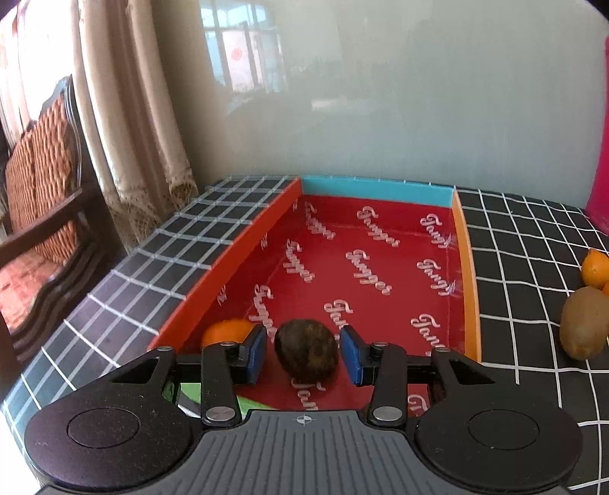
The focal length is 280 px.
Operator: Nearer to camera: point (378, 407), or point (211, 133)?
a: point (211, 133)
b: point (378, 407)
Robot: b
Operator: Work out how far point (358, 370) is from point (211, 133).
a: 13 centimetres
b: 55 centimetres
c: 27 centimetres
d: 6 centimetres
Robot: b
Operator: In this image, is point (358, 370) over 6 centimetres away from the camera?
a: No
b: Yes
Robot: b
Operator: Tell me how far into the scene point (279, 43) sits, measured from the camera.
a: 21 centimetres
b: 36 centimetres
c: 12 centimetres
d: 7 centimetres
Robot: b
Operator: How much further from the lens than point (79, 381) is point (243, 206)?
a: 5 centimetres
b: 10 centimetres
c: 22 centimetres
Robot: c
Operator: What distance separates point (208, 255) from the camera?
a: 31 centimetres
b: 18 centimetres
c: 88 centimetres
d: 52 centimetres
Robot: a
